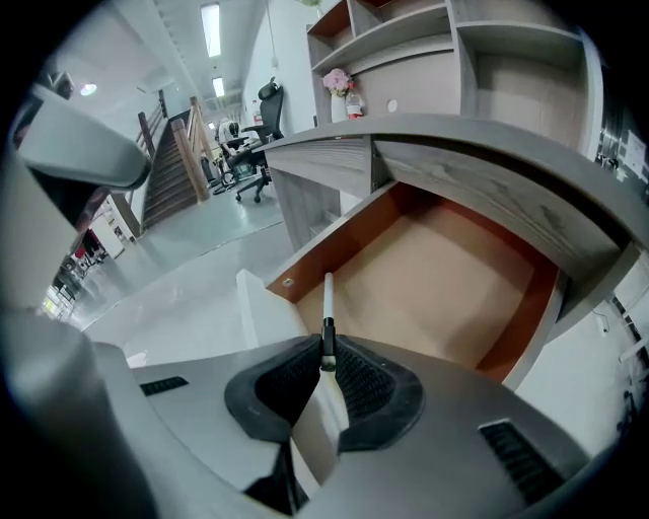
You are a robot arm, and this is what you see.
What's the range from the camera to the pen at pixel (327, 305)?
About 13.4 cm from the camera.
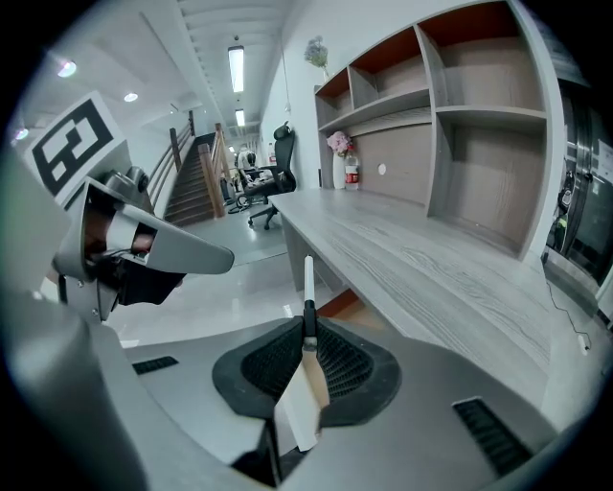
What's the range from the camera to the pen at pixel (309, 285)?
About 13.6 cm from the camera.
